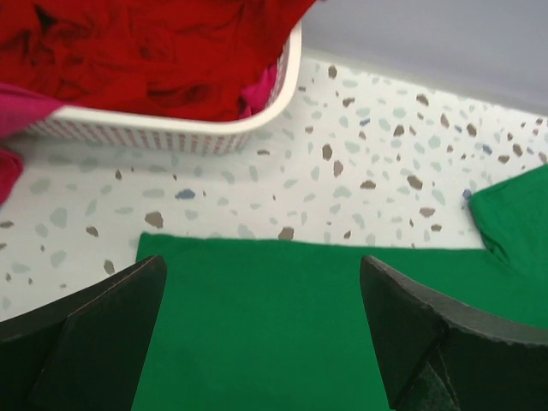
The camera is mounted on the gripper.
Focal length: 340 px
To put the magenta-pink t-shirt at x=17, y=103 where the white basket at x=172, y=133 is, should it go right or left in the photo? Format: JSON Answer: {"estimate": "right"}
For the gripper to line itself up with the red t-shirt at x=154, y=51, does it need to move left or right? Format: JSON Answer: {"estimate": "left"}
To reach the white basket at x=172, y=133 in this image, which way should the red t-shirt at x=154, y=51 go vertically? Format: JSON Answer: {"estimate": "down"}
